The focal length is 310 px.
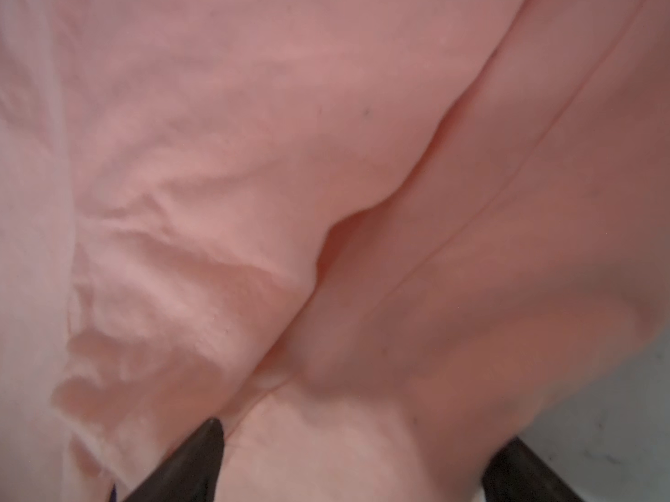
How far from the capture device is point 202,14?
0.110m

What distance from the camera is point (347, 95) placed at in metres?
0.093

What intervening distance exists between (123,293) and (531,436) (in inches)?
6.32

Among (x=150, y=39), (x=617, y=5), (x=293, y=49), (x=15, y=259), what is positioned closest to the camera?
(x=617, y=5)

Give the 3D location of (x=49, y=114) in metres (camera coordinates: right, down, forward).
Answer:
(-0.131, -0.059, 0.151)

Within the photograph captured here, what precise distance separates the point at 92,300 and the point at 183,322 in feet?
0.189

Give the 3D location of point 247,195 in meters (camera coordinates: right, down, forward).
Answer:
(-0.030, -0.018, 0.108)

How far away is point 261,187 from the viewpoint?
106 millimetres

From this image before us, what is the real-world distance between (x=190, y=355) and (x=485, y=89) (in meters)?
0.131

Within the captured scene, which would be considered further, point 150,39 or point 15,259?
point 15,259

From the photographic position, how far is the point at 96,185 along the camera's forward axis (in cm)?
13.8

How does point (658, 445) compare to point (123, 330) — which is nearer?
point (658, 445)

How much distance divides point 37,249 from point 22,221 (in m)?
0.016

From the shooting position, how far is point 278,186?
0.104 meters

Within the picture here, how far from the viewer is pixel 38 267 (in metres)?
0.162

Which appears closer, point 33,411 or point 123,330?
point 123,330

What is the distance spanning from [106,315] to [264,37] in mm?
127

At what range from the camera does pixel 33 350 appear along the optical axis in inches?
6.52

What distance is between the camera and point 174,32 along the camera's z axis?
0.378ft

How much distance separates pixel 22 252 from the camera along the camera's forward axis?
0.543ft

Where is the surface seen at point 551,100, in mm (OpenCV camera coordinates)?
(56, -36, 77)

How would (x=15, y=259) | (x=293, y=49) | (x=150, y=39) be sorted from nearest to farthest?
(x=293, y=49) < (x=150, y=39) < (x=15, y=259)
